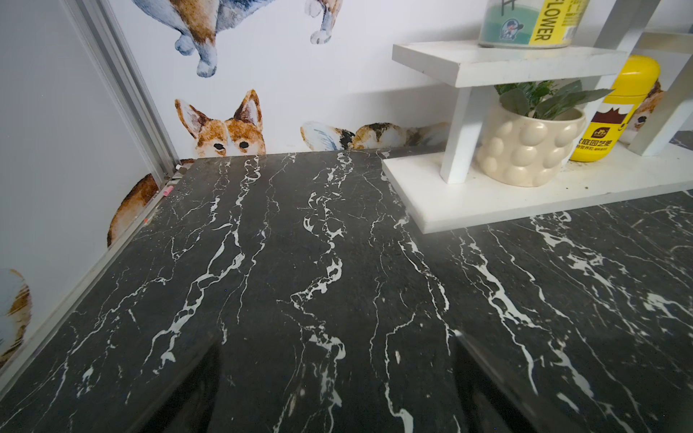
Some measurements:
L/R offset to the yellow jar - right by 35.1 centimetres
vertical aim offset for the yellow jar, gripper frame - up by 6.1 centimetres
